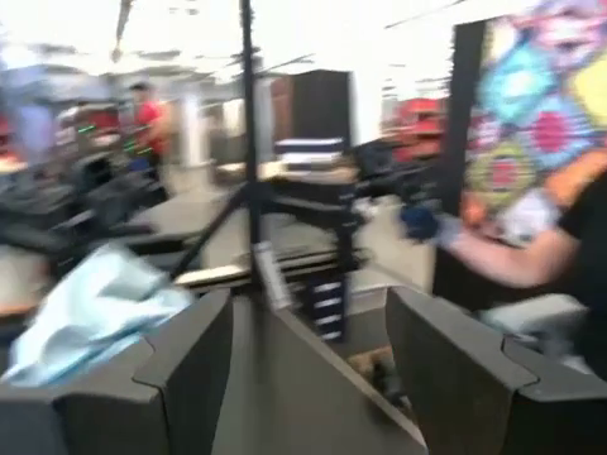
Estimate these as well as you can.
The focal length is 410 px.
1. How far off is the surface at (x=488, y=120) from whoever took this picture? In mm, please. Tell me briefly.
Looks like 2458 mm.
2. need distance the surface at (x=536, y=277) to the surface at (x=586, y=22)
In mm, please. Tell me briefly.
Around 1720 mm.
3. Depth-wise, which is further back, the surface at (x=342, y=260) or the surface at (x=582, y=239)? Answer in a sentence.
It's the surface at (x=342, y=260).
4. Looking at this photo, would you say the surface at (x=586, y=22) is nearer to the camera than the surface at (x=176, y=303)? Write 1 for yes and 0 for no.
0
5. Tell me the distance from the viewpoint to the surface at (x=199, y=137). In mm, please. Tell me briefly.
4536 mm.
